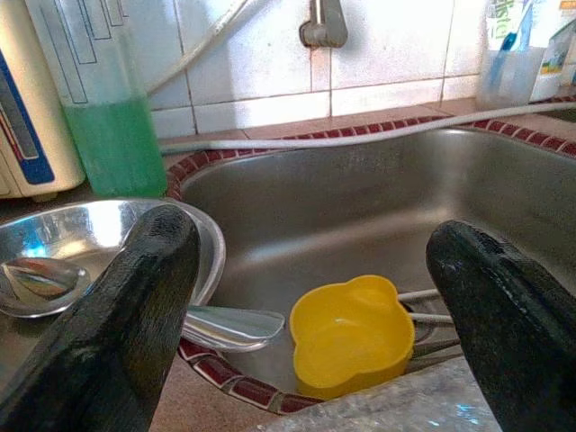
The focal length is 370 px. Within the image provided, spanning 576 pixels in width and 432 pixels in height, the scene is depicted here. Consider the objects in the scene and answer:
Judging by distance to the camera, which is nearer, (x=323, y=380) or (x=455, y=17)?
(x=323, y=380)

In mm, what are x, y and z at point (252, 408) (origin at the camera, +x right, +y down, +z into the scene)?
(-15, 75, 140)

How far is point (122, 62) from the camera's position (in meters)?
0.254

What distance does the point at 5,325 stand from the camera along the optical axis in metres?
0.184

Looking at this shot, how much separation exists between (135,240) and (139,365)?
0.028m

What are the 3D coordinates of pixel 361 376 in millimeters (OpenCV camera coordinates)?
(52, 120, 269)

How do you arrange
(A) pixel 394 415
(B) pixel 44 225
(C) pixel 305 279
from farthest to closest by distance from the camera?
(C) pixel 305 279 → (B) pixel 44 225 → (A) pixel 394 415

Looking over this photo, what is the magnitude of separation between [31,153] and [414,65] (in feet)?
1.630

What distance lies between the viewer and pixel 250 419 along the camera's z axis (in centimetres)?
13.6

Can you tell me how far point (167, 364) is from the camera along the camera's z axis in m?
0.079

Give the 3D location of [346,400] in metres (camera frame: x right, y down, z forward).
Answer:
(0.019, 0.063, 0.123)

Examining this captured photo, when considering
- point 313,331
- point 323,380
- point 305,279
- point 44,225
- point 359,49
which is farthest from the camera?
point 359,49

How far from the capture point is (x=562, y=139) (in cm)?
40.1

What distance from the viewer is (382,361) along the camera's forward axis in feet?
0.950

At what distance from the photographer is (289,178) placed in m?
0.437

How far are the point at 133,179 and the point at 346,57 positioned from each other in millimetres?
346

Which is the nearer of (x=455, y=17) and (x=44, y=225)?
(x=44, y=225)

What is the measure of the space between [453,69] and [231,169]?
398 mm

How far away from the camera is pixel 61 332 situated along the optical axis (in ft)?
0.191

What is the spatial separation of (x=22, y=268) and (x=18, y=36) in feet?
0.495

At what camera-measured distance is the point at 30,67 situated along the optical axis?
0.240m

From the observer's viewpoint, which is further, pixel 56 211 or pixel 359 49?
pixel 359 49

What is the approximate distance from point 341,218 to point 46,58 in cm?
35.5
